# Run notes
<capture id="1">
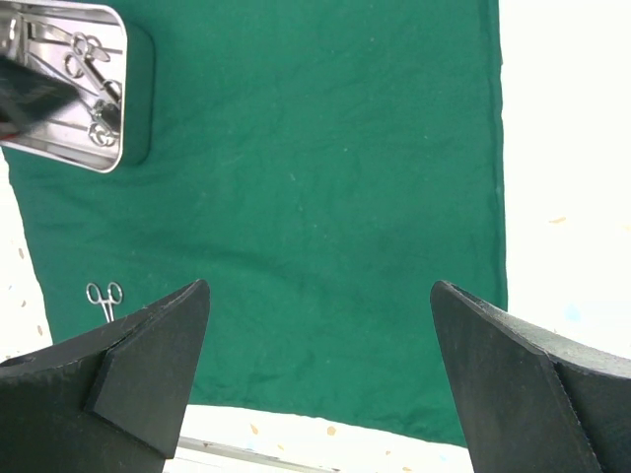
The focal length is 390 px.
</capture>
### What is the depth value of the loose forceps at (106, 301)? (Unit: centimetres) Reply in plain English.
Somewhere near 51 cm.

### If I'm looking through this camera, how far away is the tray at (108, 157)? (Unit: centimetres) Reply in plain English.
Looks like 45 cm.

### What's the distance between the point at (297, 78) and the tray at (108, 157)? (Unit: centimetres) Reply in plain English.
approx 25 cm

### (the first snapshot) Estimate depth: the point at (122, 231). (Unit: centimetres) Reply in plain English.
Around 47 cm.

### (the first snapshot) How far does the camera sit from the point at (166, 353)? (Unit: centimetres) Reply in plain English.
Its depth is about 11 cm.

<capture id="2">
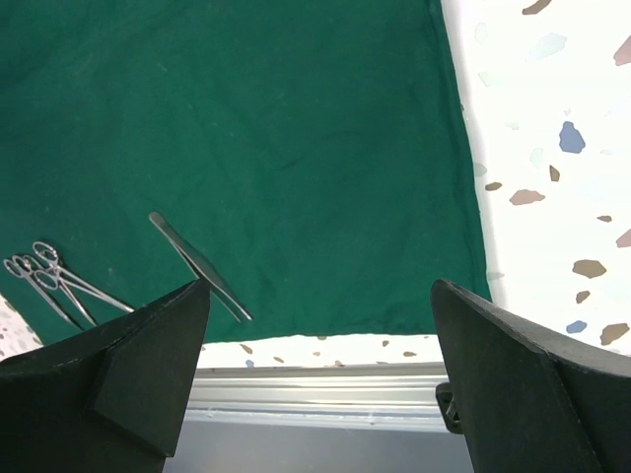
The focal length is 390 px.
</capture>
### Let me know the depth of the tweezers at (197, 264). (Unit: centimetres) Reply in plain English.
About 38 cm from the camera.

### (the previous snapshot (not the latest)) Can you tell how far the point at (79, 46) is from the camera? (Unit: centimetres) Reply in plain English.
44 cm.

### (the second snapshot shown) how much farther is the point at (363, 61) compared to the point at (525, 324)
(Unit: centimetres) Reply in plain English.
Just about 14 cm.

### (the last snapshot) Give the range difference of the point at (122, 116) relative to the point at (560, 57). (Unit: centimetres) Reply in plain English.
I'd say 10 cm.

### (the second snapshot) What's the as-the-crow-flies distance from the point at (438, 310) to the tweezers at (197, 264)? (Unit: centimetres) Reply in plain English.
Looks like 29 cm.

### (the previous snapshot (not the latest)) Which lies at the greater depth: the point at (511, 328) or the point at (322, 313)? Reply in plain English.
The point at (322, 313), it's more distant.

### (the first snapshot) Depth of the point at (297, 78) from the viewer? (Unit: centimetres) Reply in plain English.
Somewhere near 36 cm.

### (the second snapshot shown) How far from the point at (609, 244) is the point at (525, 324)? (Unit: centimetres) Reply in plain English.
~22 cm

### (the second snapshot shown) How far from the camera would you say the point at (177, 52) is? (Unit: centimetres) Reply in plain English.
Close to 26 cm.

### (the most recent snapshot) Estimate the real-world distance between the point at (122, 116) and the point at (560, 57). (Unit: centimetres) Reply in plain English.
I'd say 31 cm.

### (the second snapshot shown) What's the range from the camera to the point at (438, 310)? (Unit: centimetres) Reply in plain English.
Its depth is about 14 cm.

